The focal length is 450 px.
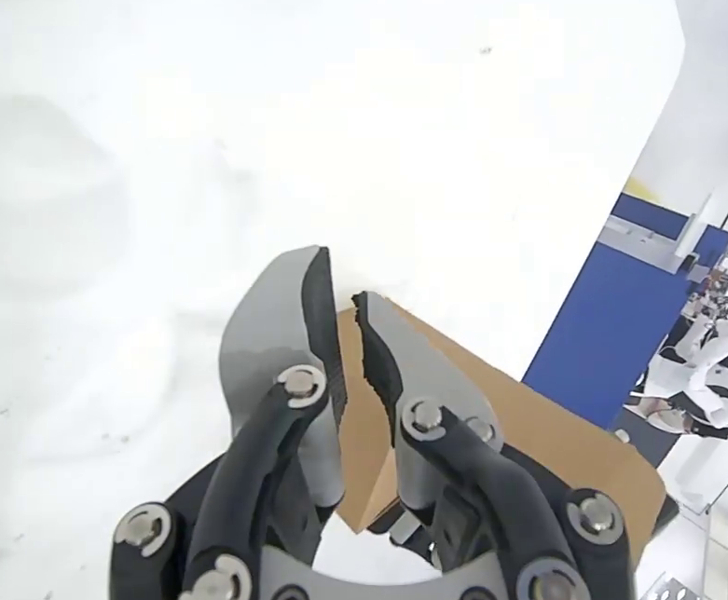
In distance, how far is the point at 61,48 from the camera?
0.11 m

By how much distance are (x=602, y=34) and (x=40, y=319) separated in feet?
1.29

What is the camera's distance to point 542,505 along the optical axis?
0.222 ft

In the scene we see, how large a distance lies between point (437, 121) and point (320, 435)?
19.9cm

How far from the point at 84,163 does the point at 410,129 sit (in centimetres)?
15.0

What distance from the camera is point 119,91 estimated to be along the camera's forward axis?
125mm

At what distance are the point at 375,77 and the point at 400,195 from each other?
6.9cm

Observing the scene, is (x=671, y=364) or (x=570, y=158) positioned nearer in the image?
(x=570, y=158)

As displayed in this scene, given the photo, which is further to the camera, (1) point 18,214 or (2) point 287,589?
(1) point 18,214

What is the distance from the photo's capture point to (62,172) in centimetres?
12.5

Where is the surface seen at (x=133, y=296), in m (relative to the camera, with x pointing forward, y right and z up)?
(0.160, -0.081, 0.001)

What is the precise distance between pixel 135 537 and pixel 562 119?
38.1 cm

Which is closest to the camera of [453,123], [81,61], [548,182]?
[81,61]

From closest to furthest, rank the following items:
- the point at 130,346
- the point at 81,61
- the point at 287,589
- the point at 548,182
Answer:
the point at 287,589 < the point at 81,61 < the point at 130,346 < the point at 548,182

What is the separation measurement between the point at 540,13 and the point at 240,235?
22.2 cm

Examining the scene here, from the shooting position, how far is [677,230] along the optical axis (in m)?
2.33

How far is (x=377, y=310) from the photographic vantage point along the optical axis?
0.401 ft

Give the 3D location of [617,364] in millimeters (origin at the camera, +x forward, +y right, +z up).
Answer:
(1074, 631, -161)

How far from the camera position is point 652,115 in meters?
0.50

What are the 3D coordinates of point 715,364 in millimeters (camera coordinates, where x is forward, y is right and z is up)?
(1981, 1657, -305)

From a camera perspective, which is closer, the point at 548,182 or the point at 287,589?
the point at 287,589

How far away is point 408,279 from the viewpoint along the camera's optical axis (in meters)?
0.30

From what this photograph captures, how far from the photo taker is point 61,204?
128 mm
